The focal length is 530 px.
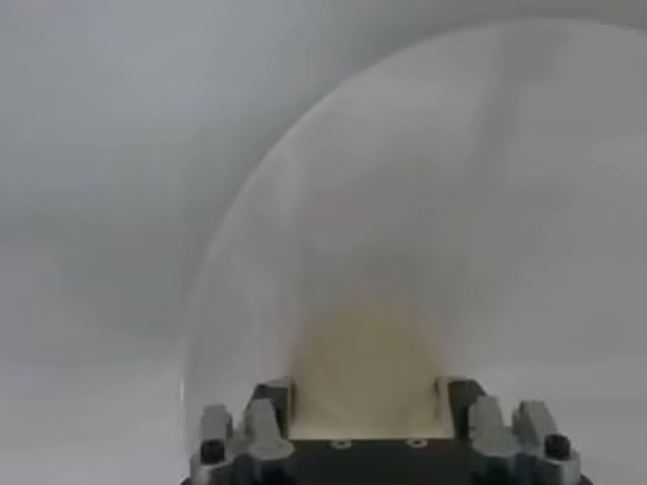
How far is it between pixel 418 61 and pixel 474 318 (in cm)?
11.5

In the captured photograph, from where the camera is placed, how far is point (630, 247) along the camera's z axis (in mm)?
233

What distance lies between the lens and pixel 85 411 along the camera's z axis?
243 millimetres

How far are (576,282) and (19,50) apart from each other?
0.273 metres

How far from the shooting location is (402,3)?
0.789 ft

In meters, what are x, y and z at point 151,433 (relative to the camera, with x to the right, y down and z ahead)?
(-0.080, 0.089, 0.243)

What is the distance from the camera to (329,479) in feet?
0.465

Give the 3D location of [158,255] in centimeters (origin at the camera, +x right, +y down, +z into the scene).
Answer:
(-7.6, 0.6, 24.3)

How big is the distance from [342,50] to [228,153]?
0.070 metres

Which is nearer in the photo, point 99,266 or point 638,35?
point 638,35

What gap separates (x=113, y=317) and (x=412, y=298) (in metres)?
0.138

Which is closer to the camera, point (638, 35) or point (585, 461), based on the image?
point (638, 35)

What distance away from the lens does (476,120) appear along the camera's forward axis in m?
0.225

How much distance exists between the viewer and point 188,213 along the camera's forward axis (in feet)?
0.796

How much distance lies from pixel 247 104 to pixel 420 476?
0.568ft

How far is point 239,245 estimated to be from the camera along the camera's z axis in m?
0.223

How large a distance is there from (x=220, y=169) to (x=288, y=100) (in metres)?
0.044

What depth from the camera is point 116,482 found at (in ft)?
0.798

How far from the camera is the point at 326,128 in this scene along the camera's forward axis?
222 mm

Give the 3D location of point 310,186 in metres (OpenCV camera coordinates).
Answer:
(-0.005, -0.023, 0.225)
